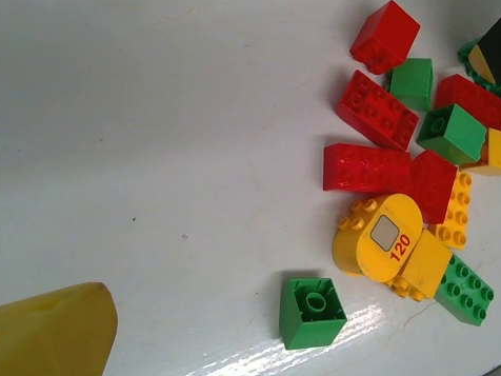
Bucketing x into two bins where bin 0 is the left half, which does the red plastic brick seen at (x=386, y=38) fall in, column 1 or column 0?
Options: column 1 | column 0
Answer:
column 1
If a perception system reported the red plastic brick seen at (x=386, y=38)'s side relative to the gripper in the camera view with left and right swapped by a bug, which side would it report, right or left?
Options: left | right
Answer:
left
